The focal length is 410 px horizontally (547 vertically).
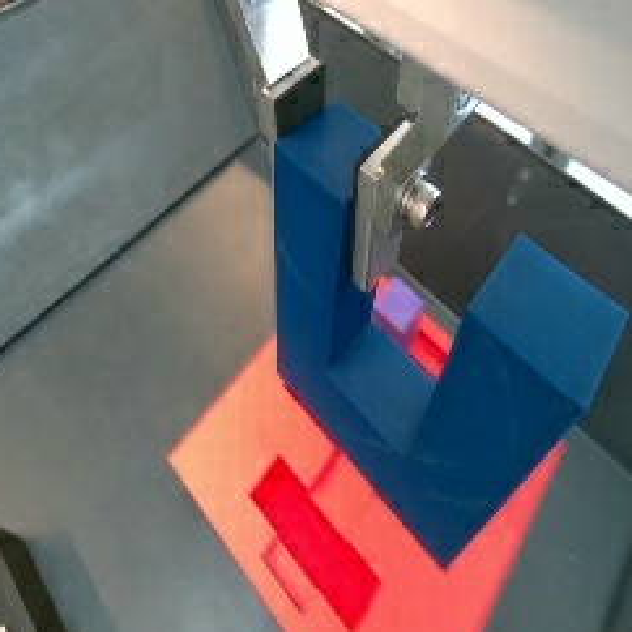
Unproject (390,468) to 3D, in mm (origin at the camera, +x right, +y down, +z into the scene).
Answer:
(31, 47, 169)

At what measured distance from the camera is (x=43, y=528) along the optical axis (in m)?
0.349

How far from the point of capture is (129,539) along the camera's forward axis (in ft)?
1.141

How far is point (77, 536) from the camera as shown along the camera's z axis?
347 millimetres

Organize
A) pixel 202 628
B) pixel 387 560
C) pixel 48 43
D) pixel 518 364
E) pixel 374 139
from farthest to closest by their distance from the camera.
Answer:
pixel 48 43
pixel 202 628
pixel 387 560
pixel 374 139
pixel 518 364

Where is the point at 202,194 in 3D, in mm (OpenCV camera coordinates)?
(-145, -116, 517)

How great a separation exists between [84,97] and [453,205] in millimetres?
412

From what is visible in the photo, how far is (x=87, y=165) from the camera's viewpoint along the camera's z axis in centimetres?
45.2

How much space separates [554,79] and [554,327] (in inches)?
2.22

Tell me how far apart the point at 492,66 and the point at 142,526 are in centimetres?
37.8

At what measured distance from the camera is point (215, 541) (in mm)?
349

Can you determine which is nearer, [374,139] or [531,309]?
[531,309]

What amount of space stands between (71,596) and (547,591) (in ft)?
1.290

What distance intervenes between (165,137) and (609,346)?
50.2cm

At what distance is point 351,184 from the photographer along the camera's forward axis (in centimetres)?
12.5

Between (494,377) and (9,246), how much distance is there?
48.2cm

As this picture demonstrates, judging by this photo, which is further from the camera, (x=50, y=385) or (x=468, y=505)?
(x=50, y=385)

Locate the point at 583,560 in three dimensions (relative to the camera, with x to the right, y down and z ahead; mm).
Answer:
(231, 158, 352)

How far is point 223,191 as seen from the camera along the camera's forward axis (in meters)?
0.520

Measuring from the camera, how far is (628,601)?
0.333 meters

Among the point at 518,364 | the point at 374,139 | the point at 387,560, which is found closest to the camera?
the point at 518,364

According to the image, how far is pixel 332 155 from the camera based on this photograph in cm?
13.2

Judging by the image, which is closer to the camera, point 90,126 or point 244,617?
point 244,617
